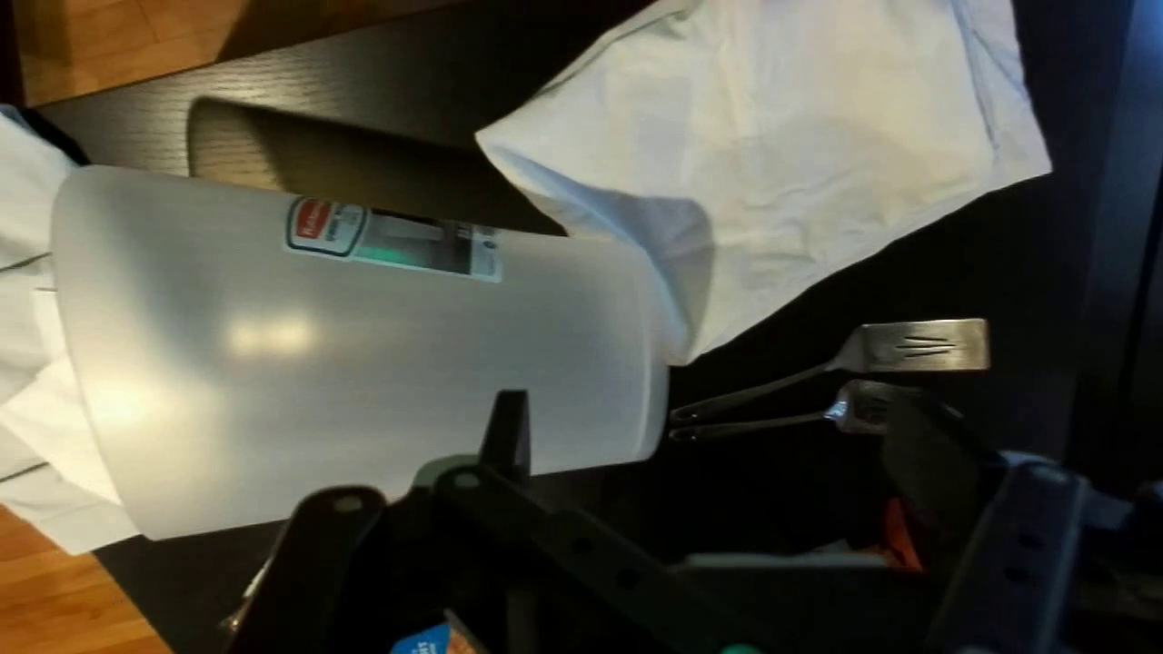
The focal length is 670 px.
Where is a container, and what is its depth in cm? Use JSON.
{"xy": [363, 364], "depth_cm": 36.9}
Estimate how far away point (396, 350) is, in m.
0.373
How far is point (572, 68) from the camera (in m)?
0.465
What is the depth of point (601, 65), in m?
0.455
